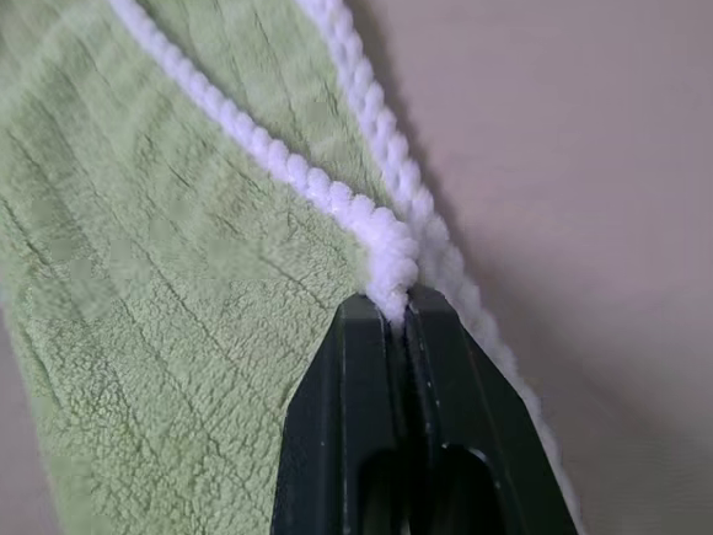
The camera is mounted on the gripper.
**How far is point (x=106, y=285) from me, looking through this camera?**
The camera is 12.2 cm from point (x=106, y=285).

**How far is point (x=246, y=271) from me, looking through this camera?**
The camera is 11.3 cm from point (x=246, y=271).

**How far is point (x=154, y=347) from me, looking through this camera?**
The camera is 11.1 cm from point (x=154, y=347).

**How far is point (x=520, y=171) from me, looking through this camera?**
The camera is 11.5 cm from point (x=520, y=171).

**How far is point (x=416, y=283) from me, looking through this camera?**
The camera is 9.0 cm from point (x=416, y=283).

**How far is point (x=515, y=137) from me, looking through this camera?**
The camera is 11.8 cm from point (x=515, y=137).

